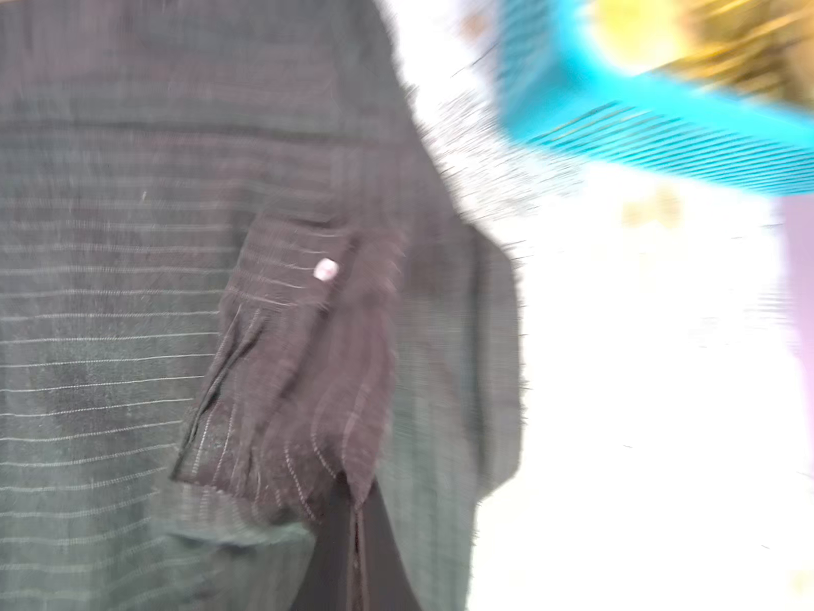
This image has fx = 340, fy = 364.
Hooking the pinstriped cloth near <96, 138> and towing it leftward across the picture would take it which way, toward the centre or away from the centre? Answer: Away from the centre.
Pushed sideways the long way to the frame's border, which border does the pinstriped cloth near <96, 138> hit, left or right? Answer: Right.
